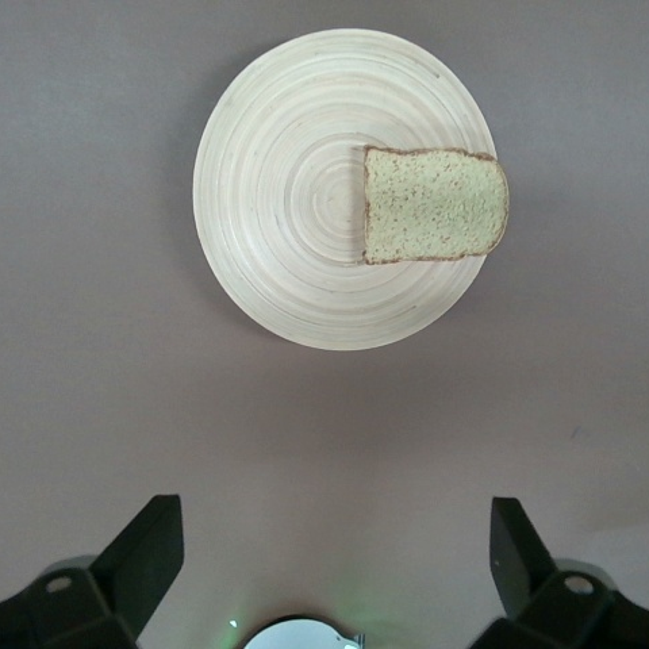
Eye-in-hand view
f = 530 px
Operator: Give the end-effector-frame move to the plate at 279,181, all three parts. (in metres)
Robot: 0.078 to the left; 0.176 up; 0.361 forward
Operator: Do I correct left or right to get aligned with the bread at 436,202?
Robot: right
